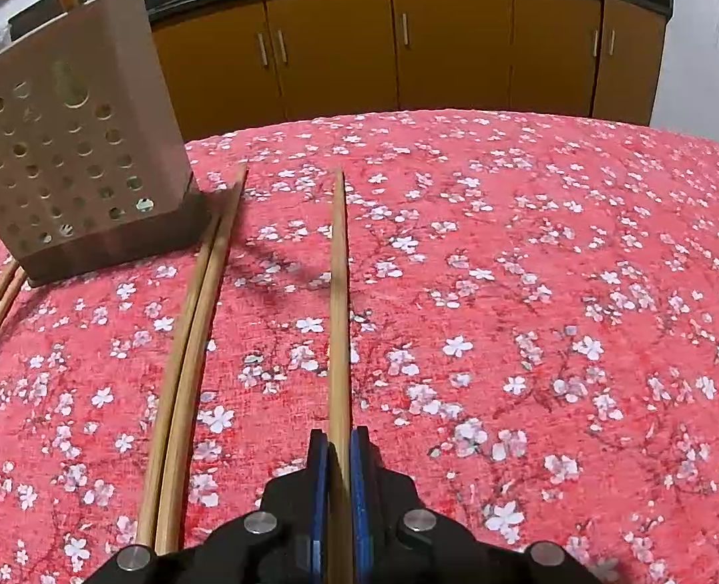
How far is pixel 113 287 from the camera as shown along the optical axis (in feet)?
0.639

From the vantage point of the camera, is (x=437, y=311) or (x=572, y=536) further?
(x=437, y=311)

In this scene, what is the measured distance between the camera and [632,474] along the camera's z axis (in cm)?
10.7

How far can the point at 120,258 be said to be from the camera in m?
0.208

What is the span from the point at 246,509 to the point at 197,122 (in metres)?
1.359

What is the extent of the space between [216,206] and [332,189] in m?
0.071

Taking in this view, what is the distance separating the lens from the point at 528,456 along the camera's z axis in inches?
4.64

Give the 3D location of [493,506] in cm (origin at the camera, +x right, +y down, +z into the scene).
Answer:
(4.1, 6.3, 10.8)

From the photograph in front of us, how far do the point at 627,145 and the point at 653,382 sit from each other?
264mm

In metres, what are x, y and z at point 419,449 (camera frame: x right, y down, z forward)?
(0.020, 0.050, 0.124)

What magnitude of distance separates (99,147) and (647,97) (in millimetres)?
1943

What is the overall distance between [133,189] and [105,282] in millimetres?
56

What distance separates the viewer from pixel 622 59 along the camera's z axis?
118.4 cm

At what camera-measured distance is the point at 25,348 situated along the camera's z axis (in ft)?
0.551

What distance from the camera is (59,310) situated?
0.186 m

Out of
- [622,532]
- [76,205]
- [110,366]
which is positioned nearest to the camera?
[622,532]

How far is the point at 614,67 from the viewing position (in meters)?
1.208

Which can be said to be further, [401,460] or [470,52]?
[470,52]

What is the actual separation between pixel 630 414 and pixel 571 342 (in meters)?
0.039

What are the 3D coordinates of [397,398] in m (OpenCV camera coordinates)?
(0.013, 0.036, 0.138)

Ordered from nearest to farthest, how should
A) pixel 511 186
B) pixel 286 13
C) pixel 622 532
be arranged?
pixel 622 532, pixel 511 186, pixel 286 13

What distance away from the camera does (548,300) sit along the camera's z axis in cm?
16.6

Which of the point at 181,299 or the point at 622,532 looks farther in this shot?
the point at 181,299
